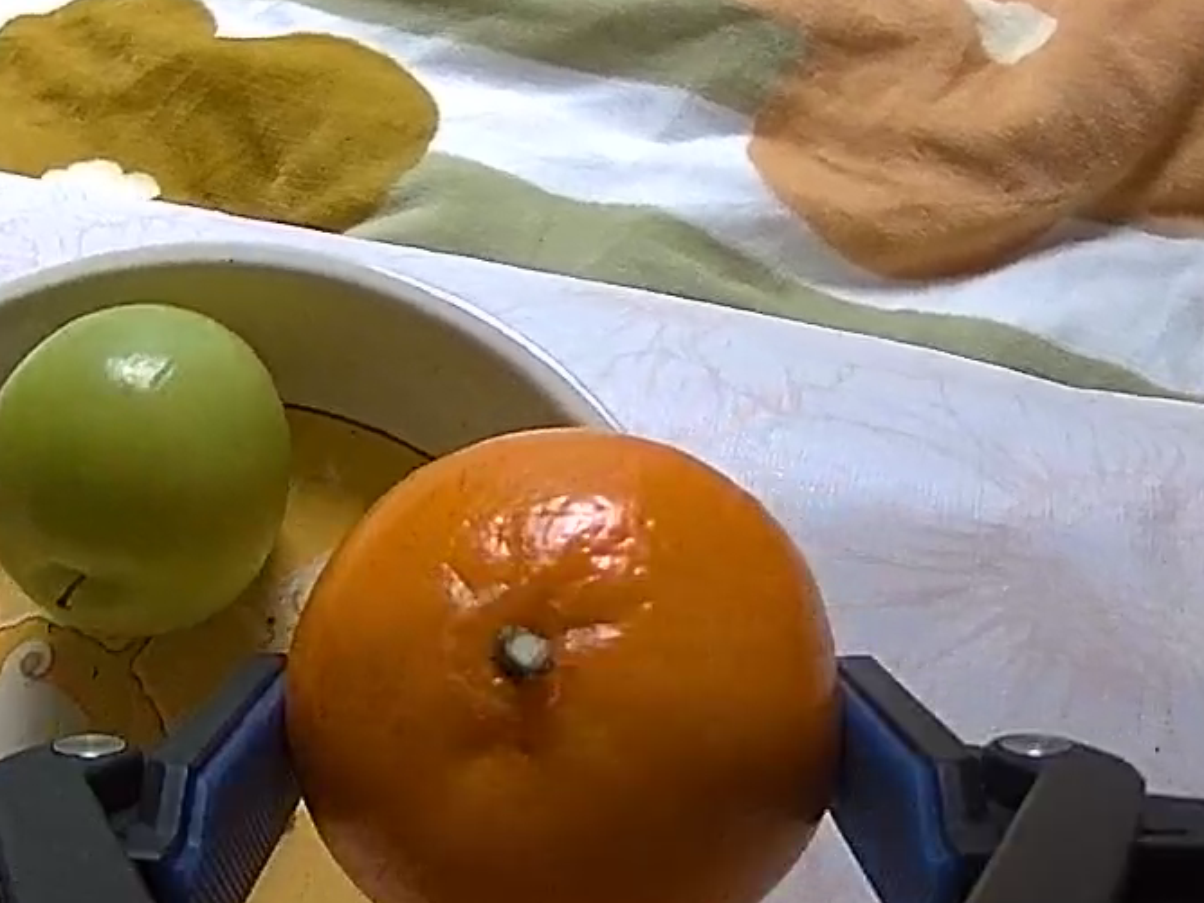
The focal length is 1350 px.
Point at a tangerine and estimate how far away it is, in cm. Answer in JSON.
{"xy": [566, 723], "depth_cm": 11.1}
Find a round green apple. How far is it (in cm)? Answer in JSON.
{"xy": [136, 447], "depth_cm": 20.1}
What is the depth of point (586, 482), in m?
0.126
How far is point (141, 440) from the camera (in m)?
0.201
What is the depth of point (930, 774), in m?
0.101
